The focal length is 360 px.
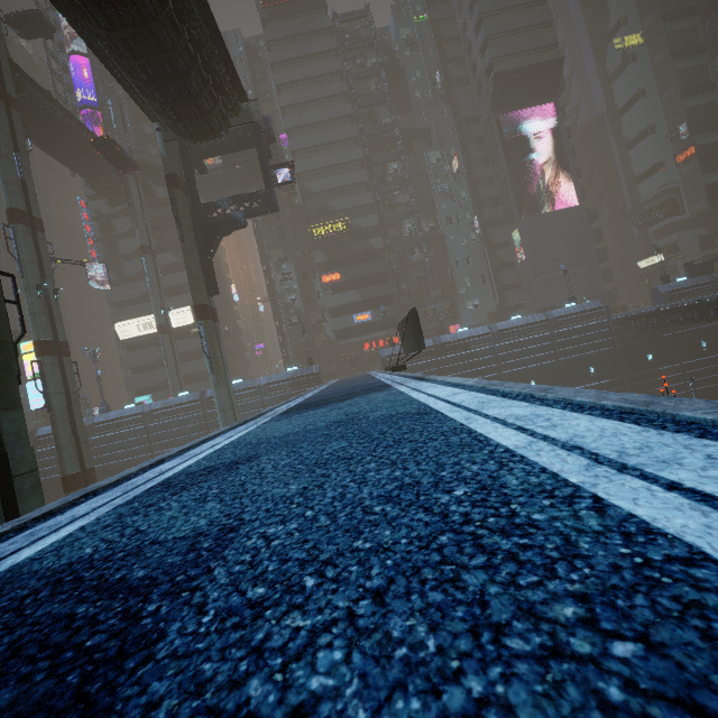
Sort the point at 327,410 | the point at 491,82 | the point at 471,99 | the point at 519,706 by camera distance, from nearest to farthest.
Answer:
the point at 519,706 < the point at 327,410 < the point at 491,82 < the point at 471,99

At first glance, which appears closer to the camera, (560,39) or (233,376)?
(233,376)

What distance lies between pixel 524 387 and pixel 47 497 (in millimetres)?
48210

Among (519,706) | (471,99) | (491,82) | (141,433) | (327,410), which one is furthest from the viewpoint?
(471,99)

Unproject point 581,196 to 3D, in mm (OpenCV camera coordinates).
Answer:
(29639, -21576, 47781)

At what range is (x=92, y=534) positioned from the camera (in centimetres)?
217

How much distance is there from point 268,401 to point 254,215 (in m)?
18.0

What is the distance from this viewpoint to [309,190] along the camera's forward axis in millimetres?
46469

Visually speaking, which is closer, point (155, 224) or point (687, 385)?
point (687, 385)

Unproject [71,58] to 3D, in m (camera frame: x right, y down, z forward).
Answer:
(-39.25, -40.93, 48.97)

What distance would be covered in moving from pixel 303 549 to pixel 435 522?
20.0 inches

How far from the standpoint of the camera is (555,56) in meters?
45.4

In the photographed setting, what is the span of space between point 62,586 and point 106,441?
4274cm

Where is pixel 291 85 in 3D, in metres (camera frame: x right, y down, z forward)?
(-8.92, -35.91, 47.19)

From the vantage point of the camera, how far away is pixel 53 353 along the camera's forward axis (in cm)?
2408

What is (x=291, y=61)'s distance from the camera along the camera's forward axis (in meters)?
47.2

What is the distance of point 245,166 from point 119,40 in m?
28.8

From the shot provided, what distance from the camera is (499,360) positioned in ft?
119

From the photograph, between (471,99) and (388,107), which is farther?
(471,99)

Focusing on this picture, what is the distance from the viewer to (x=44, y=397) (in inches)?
910

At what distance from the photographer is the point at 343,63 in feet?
157

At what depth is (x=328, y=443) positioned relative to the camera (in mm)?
3334

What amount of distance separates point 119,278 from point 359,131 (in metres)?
37.8
